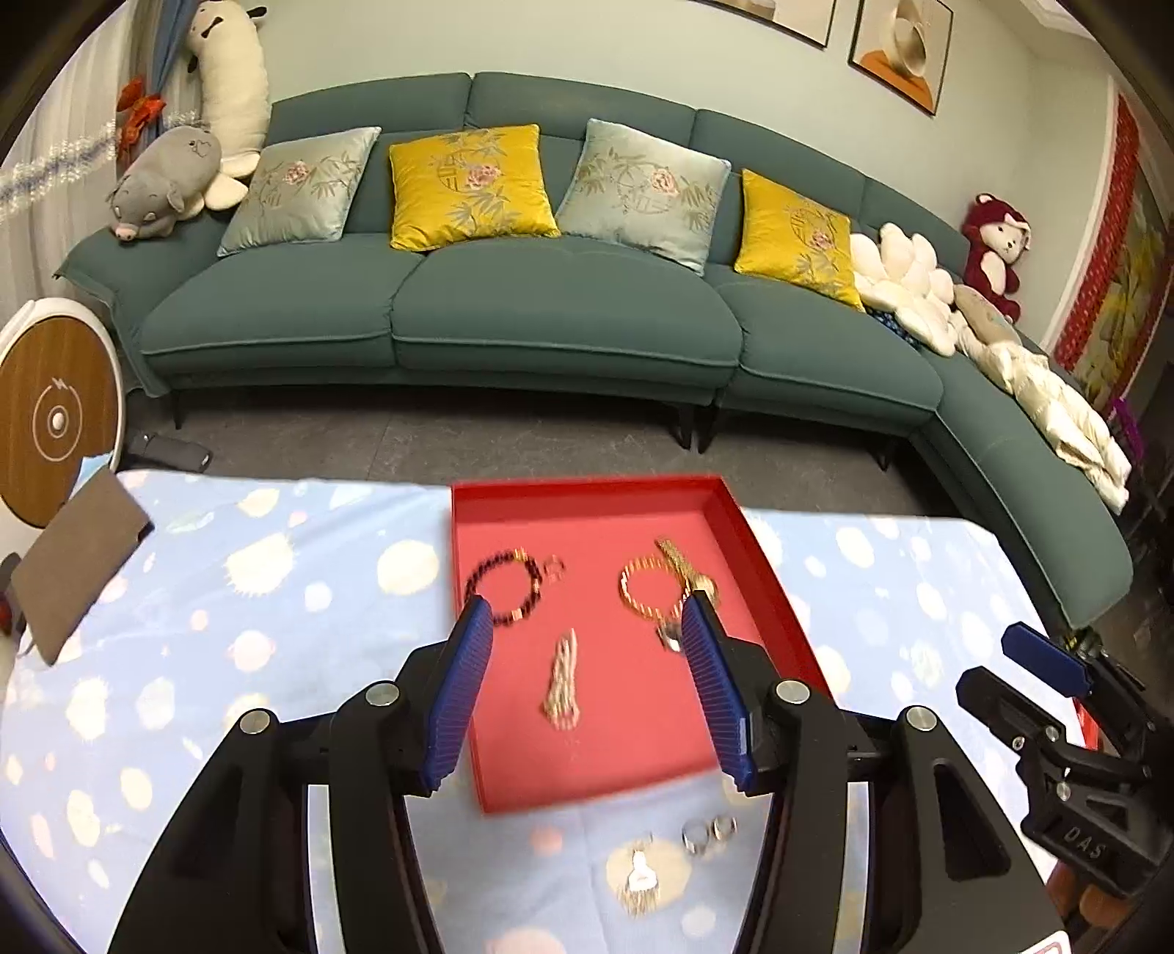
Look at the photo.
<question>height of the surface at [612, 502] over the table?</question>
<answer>~20 millimeters</answer>
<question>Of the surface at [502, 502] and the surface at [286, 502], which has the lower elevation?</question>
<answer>The surface at [286, 502]</answer>
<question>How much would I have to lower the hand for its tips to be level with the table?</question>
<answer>~188 millimeters</answer>
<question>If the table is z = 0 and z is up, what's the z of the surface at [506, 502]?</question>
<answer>~26 millimeters</answer>
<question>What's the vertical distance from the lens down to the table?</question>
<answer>~304 millimeters</answer>
